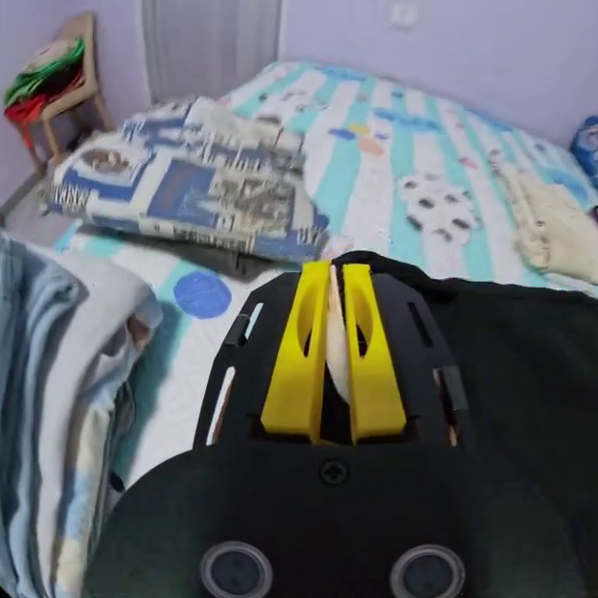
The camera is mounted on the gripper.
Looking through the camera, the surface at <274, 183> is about 40 centimetres away.
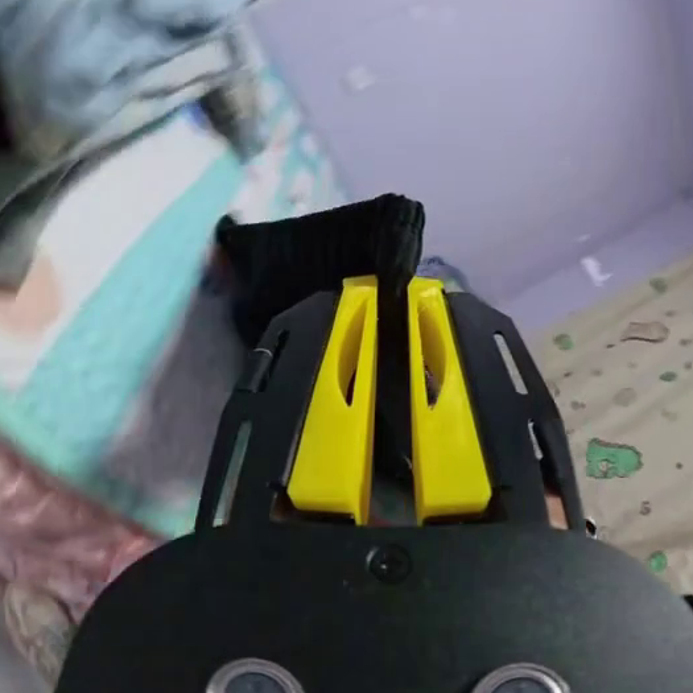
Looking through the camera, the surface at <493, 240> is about 237 centimetres away.
